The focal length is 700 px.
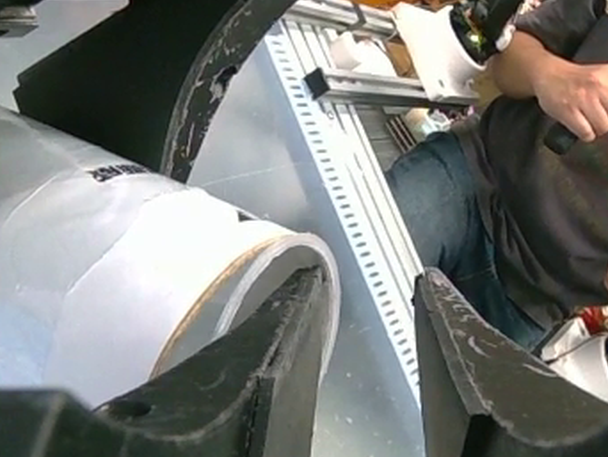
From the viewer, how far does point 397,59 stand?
1.00m

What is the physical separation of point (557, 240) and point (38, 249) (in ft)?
3.15

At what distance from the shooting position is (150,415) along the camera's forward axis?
7.5 centimetres

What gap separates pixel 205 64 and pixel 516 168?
36.75 inches

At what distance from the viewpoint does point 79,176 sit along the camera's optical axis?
13.7 centimetres

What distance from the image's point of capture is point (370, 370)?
67.0 cm

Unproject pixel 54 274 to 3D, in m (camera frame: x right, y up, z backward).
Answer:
(-0.042, -0.008, -0.121)

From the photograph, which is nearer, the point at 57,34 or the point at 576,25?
the point at 57,34

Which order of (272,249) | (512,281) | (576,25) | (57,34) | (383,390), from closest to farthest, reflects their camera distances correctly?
(272,249) < (57,34) < (383,390) < (576,25) < (512,281)

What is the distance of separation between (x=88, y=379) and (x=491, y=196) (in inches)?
38.22

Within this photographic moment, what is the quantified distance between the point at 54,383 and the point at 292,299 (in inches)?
1.60

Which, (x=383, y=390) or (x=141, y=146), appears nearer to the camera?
(x=141, y=146)

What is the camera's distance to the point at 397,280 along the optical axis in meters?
0.76

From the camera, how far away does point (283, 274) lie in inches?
5.13

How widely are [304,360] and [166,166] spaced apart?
7.6cm

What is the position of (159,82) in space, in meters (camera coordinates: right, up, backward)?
(-0.034, 0.035, -0.167)

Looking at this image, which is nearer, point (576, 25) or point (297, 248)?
point (297, 248)

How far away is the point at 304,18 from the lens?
82.4 centimetres

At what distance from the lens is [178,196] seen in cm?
13.5

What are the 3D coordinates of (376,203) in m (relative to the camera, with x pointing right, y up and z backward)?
(0.083, 0.029, -0.788)

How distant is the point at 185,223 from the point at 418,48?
890mm

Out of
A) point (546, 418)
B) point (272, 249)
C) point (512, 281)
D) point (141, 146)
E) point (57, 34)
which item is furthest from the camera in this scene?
point (512, 281)

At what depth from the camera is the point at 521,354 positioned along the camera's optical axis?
9.5 cm
